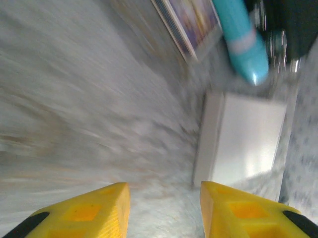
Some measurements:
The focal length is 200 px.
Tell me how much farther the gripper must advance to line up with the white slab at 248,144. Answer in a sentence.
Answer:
For the fingertips to be even with the white slab at 248,144, the arm must advance 18.7 cm.
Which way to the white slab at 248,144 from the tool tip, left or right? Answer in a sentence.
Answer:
Horizontally, the white slab at 248,144 is offset from the gripper to the right.
